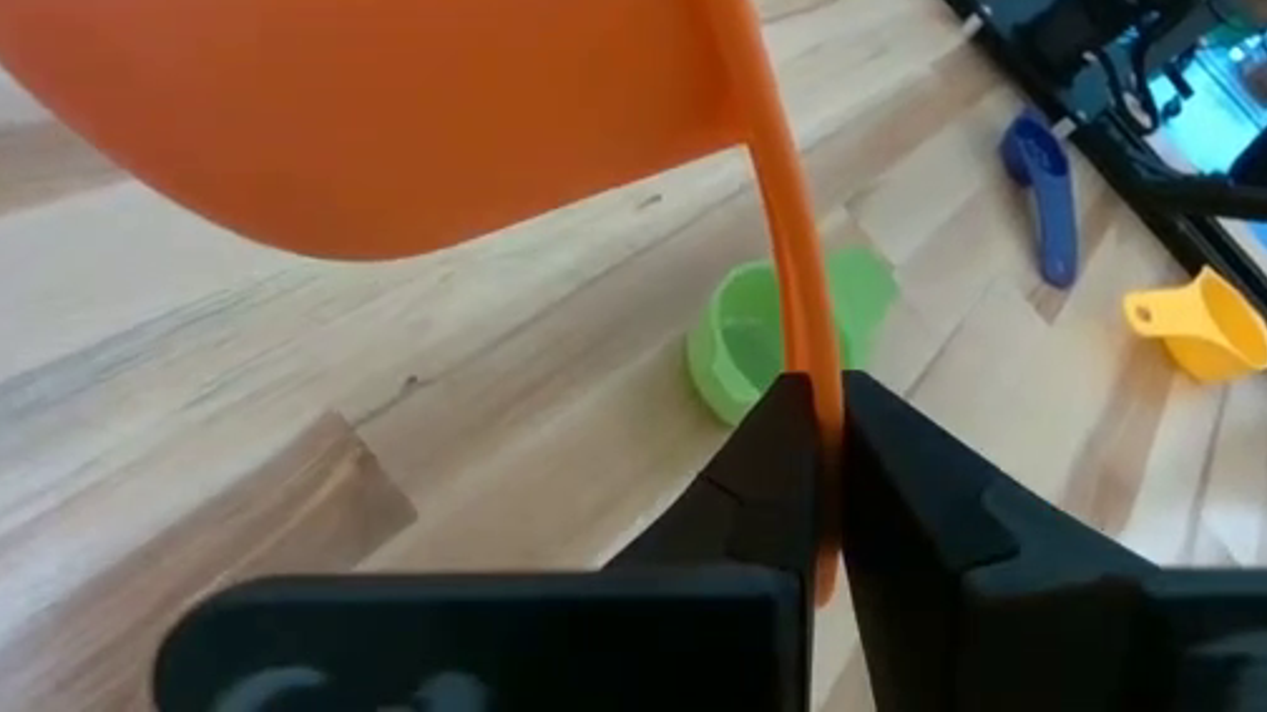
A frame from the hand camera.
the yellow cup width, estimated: 8cm
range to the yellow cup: 52cm
